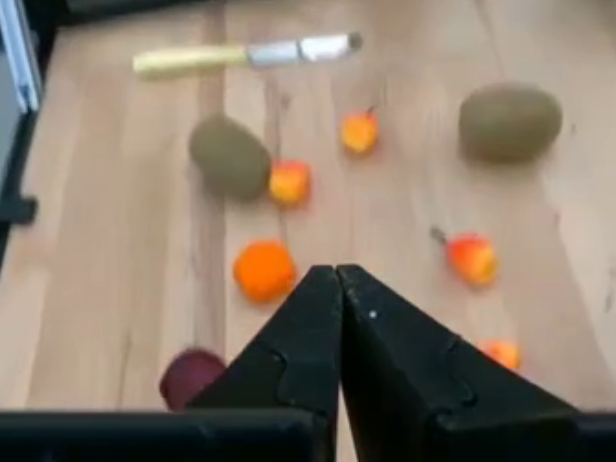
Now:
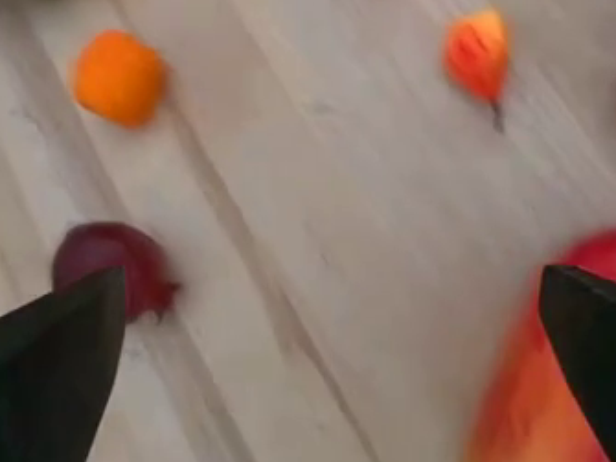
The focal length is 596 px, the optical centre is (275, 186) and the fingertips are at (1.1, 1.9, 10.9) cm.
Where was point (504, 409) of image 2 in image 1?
out of view
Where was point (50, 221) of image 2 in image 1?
[172, 335]
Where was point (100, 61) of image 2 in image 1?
[258, 257]
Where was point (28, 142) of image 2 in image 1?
[183, 277]
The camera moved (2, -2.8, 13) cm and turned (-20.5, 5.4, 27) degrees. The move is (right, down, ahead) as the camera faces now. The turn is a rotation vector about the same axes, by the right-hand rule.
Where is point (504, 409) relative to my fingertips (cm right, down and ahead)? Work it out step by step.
Match in image 1: out of view, so can't triangulate
Depth ≈ 18.9 cm
Right of the camera = (x - centre x) · depth / focal length = (504 - 275) · 18.9 / 596 = 7.3 cm
Down from the camera = (y - centre y) · depth / focal length = (409 - 186) · 18.9 / 596 = 7.1 cm
Offset = (right, down, depth) - fingertips = (7.3, 7.1, 18.9) - (1.1, 1.9, 10.9) = (6.2, 5.2, 8.0) cm
Between the fingers? no
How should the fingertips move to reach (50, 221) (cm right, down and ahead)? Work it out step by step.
Match in image 1: (172, 335)
Lens distortion: small
With the camera's turn undone = (172, 335) rotated by (20.5, -5.4, -27) degrees = (148, 170)
Parallax in x = 148 - 50 = 98 px
Pixels from centre = 148 - 275 = -127 px
Depth = (focal length · move right - pixels from centre · move ahead) / parallax = (596 · 2 - (-127) · 13) / 98 = (1192 - (-1651)) / 98 = 2843 / 98 = 29.0 cm
Right of the camera = (x - centre x) · depth / focal length = (50 - 275) · 29.0 / 596 = -10.9 cm
Down from the camera = (y - centre y) · depth / focal length = (221 - 186) · 29.0 / 596 = 1.7 cm
Offset = (right, down, depth) - fingertips = (-10.9, 1.7, 29.0) - (1.1, 1.9, 10.9) = (-12.0, -0.2, 18.1) cm
Between the fingers? no
